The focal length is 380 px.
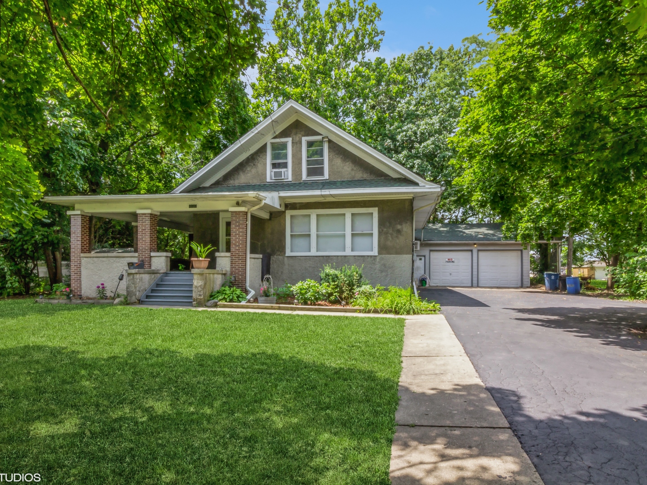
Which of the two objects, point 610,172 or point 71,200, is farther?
point 71,200

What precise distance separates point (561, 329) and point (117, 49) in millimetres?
9544

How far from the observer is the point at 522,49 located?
29.6ft

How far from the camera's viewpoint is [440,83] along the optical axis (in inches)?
1150

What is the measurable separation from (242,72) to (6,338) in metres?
6.09

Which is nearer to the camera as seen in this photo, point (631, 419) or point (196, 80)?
point (631, 419)

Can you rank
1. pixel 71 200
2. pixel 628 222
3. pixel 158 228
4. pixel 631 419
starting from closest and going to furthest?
pixel 631 419
pixel 628 222
pixel 71 200
pixel 158 228

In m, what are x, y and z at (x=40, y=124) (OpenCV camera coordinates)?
(-3.94, -1.64, 5.18)

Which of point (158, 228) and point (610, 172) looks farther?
point (158, 228)

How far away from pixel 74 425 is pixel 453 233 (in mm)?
23909

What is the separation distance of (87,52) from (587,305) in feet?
51.6

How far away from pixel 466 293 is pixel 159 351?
47.9ft

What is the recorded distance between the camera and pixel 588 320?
31.2ft

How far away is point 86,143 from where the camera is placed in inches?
584

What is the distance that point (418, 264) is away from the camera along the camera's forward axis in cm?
2344

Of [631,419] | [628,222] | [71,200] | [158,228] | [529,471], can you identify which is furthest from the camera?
[158,228]

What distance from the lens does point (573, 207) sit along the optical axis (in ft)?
40.6

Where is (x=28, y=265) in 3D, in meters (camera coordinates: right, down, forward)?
(-12.09, 0.95, 15.27)

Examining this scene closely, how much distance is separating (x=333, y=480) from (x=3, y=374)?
176 inches

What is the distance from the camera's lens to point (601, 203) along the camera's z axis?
7935 mm

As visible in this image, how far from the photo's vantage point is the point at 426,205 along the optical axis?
42.7 ft

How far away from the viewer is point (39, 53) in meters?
5.57

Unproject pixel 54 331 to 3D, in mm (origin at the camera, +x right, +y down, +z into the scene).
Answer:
(-5088, 1684, 7051)
